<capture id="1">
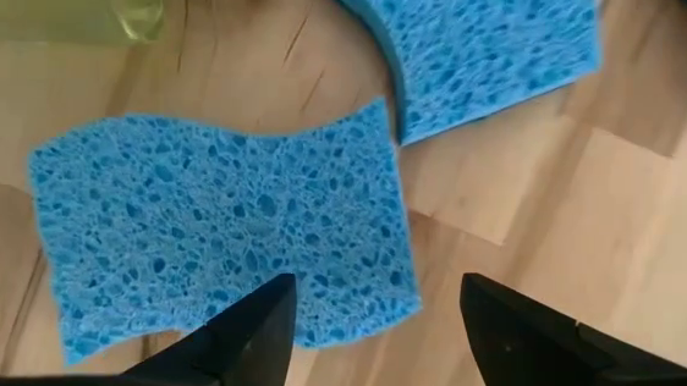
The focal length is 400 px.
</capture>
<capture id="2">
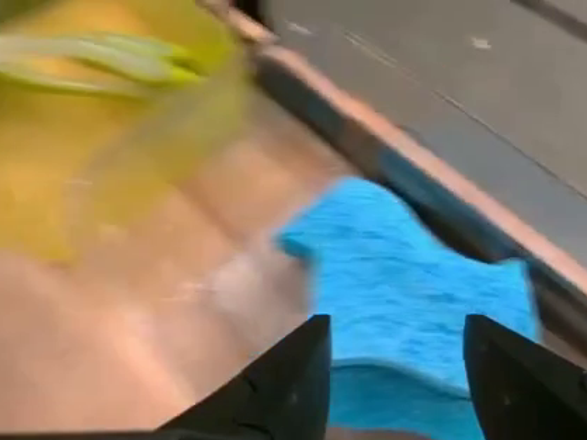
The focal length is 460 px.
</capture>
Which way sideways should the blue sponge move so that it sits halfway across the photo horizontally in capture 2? left
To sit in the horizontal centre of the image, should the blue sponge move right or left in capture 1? right
